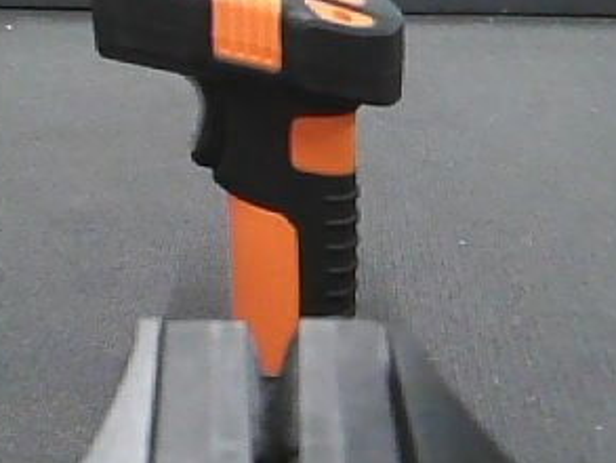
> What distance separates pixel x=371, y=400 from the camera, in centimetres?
It's 10.5 centimetres away.
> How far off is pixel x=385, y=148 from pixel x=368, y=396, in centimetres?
Looks like 55.1 centimetres.
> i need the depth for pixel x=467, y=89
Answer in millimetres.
That's 756 millimetres.
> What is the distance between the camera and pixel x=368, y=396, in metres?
Somewhere near 0.106 metres.
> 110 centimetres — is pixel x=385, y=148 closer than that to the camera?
Yes
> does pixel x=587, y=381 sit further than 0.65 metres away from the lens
No
